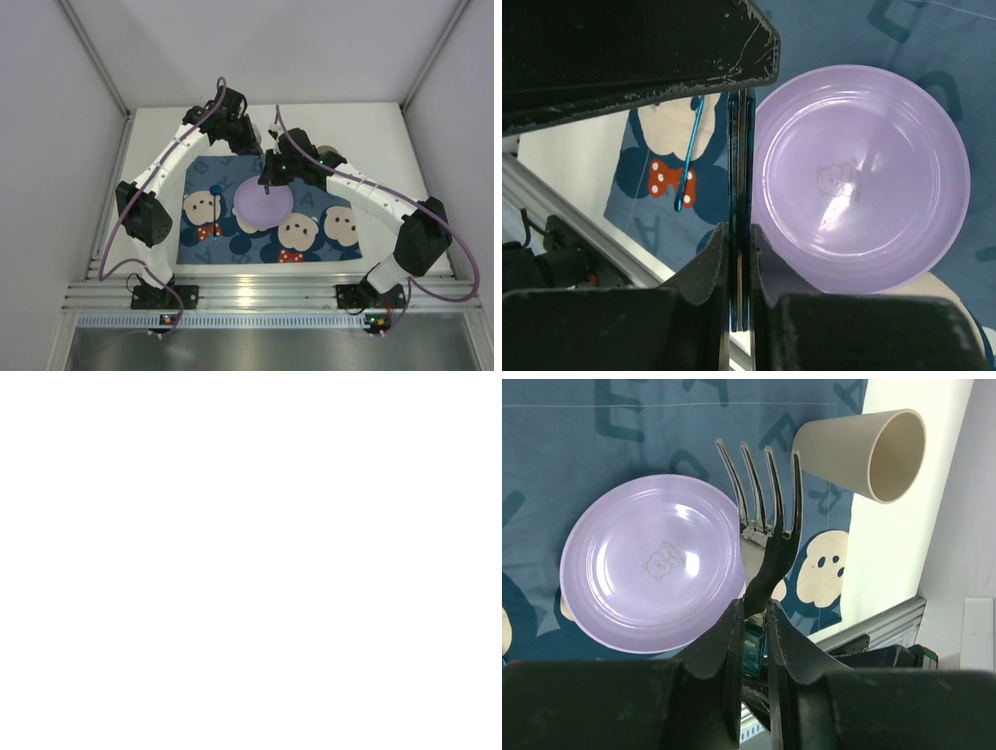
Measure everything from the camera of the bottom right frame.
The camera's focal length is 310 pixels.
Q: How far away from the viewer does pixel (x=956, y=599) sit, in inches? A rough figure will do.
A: 27 inches from the camera.
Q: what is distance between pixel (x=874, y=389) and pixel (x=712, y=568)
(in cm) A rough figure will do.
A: About 32 centimeters.
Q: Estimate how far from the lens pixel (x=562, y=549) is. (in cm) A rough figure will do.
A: I'd say 28 centimeters.
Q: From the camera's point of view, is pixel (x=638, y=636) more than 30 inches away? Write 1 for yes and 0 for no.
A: 0
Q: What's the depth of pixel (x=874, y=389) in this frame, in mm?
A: Depth: 405 millimeters.
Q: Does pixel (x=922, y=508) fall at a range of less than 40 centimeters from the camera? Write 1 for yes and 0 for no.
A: 0
